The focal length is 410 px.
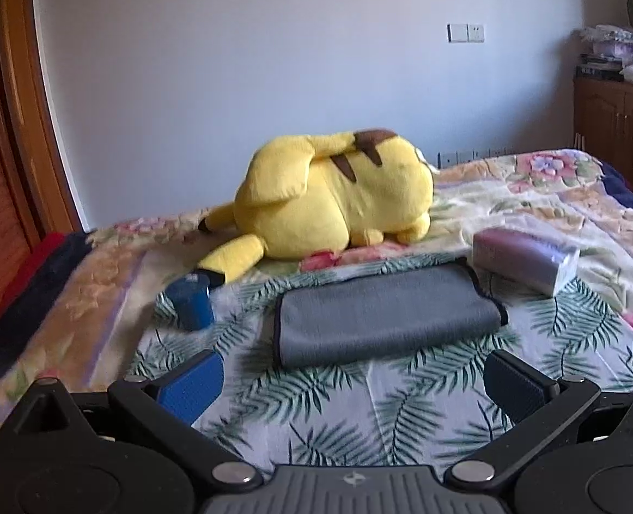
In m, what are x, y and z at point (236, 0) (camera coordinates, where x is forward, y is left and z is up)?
(1.450, 0.367, 1.082)

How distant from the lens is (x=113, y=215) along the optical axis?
1.876m

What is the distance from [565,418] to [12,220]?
3.350 ft

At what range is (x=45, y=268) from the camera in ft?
2.510

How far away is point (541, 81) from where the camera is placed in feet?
5.302

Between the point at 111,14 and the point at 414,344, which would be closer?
the point at 414,344

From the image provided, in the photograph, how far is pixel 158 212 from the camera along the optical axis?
1881 mm

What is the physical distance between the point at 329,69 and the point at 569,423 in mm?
1756

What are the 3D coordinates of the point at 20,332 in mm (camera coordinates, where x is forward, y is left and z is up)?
(582, 542, -134)

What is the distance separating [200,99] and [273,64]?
0.353m

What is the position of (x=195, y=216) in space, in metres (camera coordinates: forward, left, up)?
(1.058, 0.327, 0.107)

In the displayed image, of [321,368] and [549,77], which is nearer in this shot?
[321,368]

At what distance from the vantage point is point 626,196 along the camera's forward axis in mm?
827

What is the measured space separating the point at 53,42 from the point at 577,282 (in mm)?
2192

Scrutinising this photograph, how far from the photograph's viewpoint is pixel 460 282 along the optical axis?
585 millimetres

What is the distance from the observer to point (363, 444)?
0.375m

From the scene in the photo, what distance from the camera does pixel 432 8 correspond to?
148.3 centimetres

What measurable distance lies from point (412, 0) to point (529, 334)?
157.6 centimetres

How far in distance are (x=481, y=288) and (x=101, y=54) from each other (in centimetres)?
183.7

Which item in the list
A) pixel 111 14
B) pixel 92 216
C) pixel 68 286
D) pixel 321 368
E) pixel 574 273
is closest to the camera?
pixel 321 368

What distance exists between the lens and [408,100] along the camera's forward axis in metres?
1.677

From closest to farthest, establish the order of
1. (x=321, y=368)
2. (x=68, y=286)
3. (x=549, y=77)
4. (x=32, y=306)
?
1. (x=321, y=368)
2. (x=32, y=306)
3. (x=68, y=286)
4. (x=549, y=77)
